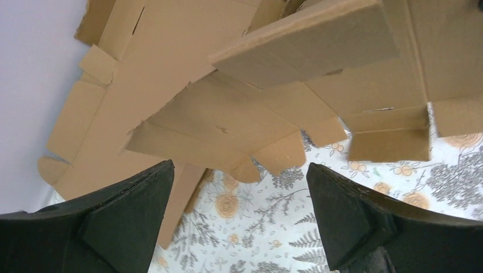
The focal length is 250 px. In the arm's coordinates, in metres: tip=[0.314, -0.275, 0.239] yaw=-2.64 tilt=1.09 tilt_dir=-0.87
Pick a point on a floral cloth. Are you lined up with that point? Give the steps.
Floral cloth: pixel (249, 232)
Where the gripper would land if lowered vertically: (294, 179)
Gap right in the picture ≈ -0.071 m
Gap up in the picture ≈ -0.080 m
Picture right, in the arm's axes = (cos(yaw), sin(yaw)) = (cos(-2.64), sin(-2.64)) = (-0.877, -0.481)
Picture up, in the arm's axes = (-sin(yaw), cos(yaw)) = (0.481, -0.877)
Move = gap right · picture right + gap up · picture up = -0.071 · (-0.877, -0.481) + (-0.080) · (0.481, -0.877) = (0.024, 0.104) m
New position = tip + move = (0.314, -0.275) + (0.024, 0.104) = (0.338, -0.171) m
Distance to move = √(0.024² + 0.104²) = 0.107 m
Lined up (within 0.02 m)? 0.107 ≥ 0.02, so no
